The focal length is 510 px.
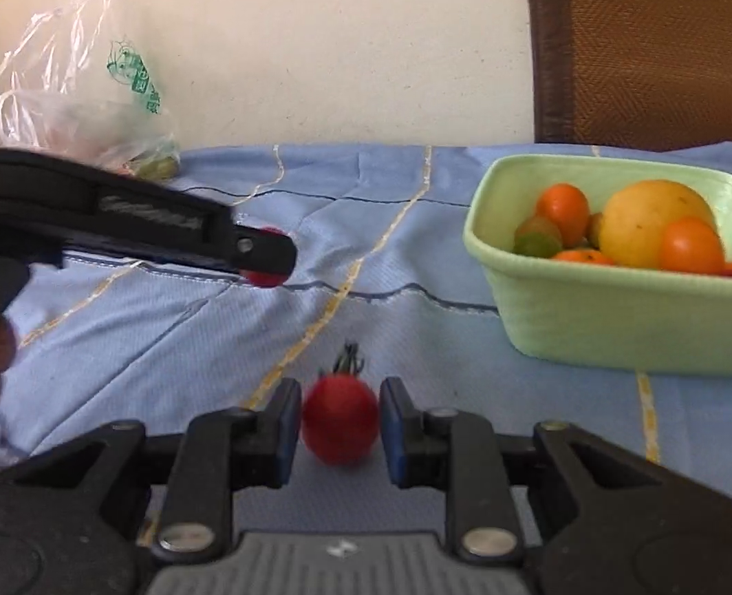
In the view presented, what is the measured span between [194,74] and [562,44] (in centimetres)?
39.5

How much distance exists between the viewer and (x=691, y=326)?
0.166 meters

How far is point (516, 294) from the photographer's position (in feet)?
0.628

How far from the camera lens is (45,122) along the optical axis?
45.2 centimetres

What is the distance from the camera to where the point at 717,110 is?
350mm

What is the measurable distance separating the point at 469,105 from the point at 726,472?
39.3 cm

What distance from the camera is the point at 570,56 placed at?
1.237 ft

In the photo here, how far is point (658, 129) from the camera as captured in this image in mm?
381

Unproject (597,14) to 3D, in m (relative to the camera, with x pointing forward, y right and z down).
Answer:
(0.349, 0.197, -0.230)

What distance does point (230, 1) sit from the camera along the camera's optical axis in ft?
1.524

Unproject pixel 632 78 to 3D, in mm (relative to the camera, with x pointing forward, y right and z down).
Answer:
(366, 230, -181)

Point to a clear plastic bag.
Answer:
(88,103)

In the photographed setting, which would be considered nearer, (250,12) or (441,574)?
(441,574)

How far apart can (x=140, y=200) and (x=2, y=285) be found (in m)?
0.058

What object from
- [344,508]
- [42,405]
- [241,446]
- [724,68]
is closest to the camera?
[241,446]

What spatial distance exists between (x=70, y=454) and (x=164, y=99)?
57.6 cm

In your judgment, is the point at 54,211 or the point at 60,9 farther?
the point at 60,9

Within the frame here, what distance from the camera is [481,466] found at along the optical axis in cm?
8.1
